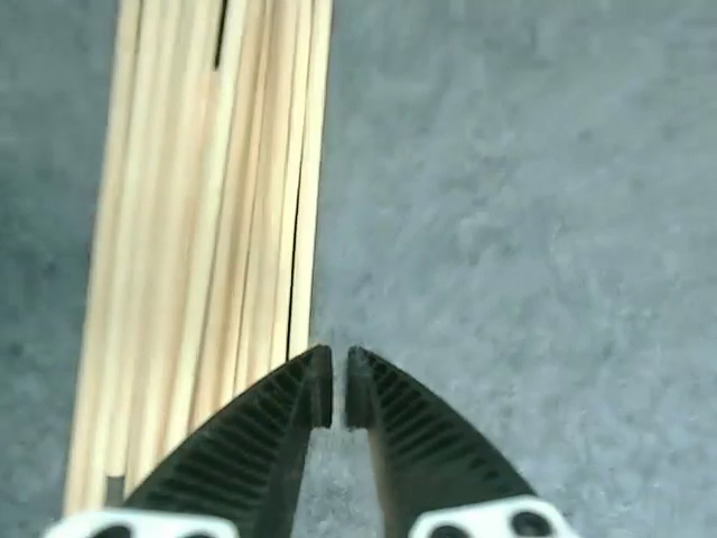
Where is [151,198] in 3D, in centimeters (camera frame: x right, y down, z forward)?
(-6.7, -2.2, 15.6)

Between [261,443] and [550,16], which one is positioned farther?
[550,16]

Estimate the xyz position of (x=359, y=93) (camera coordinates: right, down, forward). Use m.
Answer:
(-0.004, -0.058, 0.166)

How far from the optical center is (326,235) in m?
0.164

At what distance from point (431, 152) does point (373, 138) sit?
2.0cm

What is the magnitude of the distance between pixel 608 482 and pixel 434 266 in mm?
93

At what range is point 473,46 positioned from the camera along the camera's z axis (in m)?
0.169

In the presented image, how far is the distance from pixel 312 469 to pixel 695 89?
18.1cm

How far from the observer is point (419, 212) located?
16.6 centimetres

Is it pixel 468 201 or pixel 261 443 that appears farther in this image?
pixel 468 201

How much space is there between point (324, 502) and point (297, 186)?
0.334 feet

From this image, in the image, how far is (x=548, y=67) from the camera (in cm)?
17.0

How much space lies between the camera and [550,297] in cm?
16.8

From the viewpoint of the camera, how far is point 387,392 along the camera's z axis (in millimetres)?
111

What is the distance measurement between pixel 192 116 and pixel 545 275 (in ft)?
0.409

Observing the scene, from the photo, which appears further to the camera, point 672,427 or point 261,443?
point 672,427

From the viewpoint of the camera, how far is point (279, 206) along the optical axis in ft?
0.528

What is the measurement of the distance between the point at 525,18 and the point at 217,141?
11.0 centimetres

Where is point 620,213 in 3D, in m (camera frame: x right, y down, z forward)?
(0.084, -0.019, 0.171)

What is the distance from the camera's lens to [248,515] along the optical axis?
0.079m

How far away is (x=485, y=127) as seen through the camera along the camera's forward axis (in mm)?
169
